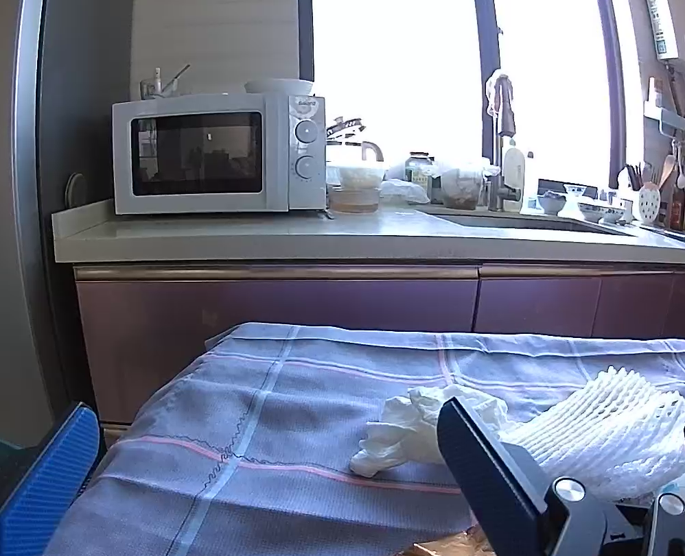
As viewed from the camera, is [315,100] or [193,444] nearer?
[193,444]

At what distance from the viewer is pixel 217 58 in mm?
1075

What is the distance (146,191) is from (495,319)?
749mm

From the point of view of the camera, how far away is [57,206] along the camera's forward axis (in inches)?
24.49

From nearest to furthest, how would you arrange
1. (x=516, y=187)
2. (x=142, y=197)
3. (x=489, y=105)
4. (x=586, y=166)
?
(x=142, y=197) → (x=489, y=105) → (x=516, y=187) → (x=586, y=166)

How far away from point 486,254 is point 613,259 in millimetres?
363

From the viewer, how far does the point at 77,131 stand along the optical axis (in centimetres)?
68.5

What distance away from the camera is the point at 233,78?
43.39 inches

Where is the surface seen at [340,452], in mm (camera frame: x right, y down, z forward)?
(2, 122, 278)

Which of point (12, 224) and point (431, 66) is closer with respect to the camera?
point (12, 224)

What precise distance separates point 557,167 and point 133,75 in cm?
154.5

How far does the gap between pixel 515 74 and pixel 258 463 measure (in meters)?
1.598

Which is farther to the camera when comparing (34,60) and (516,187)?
(516,187)

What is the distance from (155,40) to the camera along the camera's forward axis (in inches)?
39.94

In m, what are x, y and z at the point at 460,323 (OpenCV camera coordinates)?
(0.220, 0.083, 0.762)

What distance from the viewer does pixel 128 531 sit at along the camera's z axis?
18.0 centimetres

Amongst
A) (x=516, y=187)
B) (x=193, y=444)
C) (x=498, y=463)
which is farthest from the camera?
(x=516, y=187)

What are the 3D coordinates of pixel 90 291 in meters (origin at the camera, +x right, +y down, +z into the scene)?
(-0.424, 0.022, 0.627)

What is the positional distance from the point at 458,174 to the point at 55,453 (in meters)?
1.254

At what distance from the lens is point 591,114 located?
4.864ft

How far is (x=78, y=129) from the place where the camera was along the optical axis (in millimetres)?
692

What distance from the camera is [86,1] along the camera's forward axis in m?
0.635

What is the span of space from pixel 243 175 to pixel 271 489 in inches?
27.38
